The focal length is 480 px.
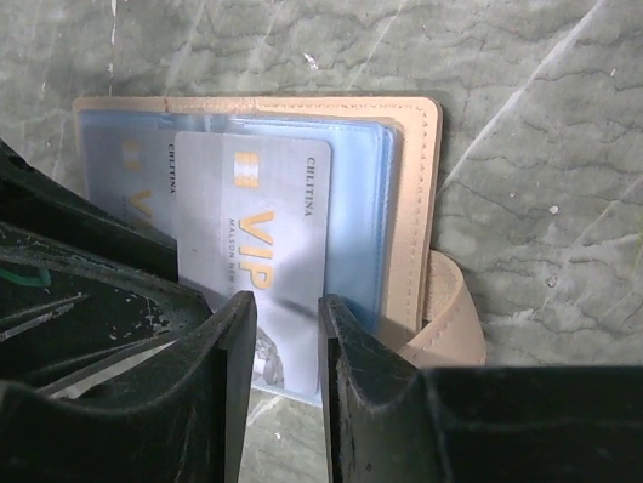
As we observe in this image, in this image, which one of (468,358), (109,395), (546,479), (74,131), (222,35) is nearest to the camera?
(546,479)

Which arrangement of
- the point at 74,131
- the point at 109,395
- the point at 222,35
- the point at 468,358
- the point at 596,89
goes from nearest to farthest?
the point at 109,395, the point at 596,89, the point at 468,358, the point at 222,35, the point at 74,131

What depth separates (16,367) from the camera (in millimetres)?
150

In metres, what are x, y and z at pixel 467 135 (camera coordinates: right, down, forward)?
(0.038, -0.028, 0.126)

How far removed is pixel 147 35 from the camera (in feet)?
0.58

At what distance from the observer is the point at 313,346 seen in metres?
0.16

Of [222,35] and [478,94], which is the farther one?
[222,35]

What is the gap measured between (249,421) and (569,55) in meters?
0.16

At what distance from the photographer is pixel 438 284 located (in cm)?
13.6

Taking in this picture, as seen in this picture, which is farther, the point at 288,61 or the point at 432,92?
the point at 288,61

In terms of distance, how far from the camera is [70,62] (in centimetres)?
20.4

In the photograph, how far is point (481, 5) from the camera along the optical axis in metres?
0.12

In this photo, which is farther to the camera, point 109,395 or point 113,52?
point 113,52

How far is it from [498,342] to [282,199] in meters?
0.07

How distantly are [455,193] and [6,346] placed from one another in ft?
0.48

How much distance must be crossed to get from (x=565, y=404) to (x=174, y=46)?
17.5 centimetres

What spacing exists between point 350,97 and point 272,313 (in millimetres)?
74

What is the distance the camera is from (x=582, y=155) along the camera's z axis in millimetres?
114

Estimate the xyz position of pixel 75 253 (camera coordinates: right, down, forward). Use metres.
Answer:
(-0.076, 0.004, 0.144)

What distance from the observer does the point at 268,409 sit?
7.20 inches

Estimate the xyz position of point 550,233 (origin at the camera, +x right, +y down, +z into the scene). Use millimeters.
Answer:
(57, -2, 121)

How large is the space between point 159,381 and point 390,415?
0.05 meters

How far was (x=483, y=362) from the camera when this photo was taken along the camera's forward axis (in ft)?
0.44
